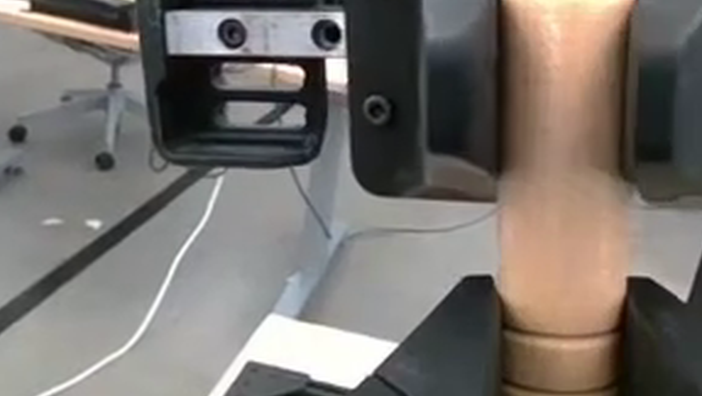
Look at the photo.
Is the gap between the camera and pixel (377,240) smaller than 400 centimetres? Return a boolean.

true

